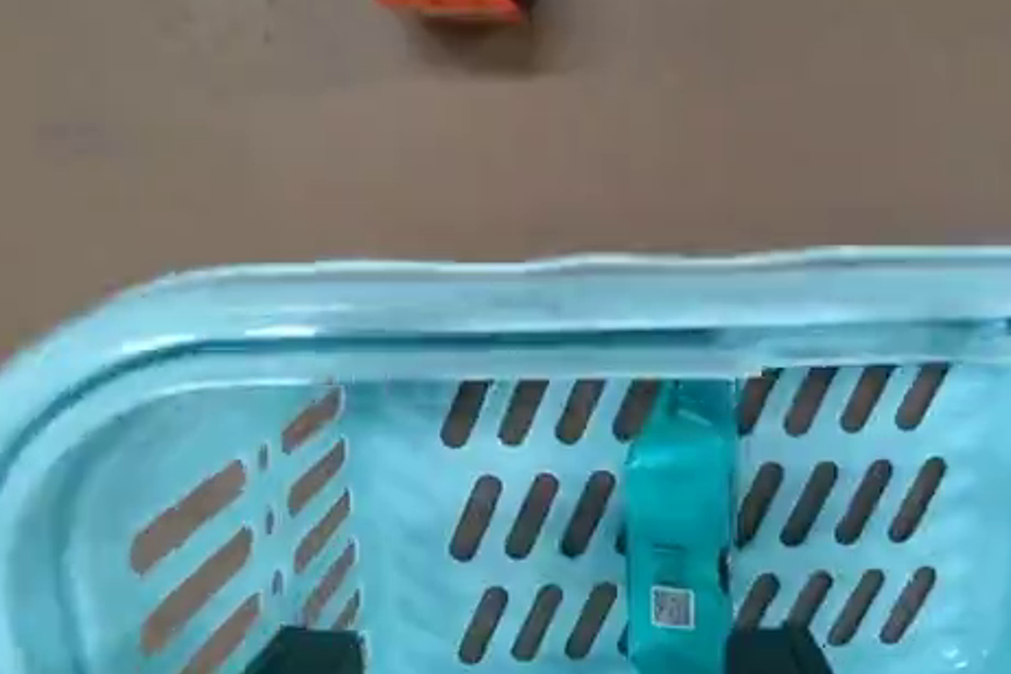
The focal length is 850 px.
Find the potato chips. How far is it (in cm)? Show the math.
Location: (677, 543)
Endpoints: (622, 549), (726, 553)
Apparent size = sqrt((726 - 622)^2 + (553 - 549)^2) = 104 px
Actual size: about 3.6 cm
Distance from the camera = focal length * actual size / apparent size = 850 * 3.6 / 104 = 29.4 cm
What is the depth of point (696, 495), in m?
0.28
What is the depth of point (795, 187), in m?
0.31
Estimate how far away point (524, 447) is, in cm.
32.6
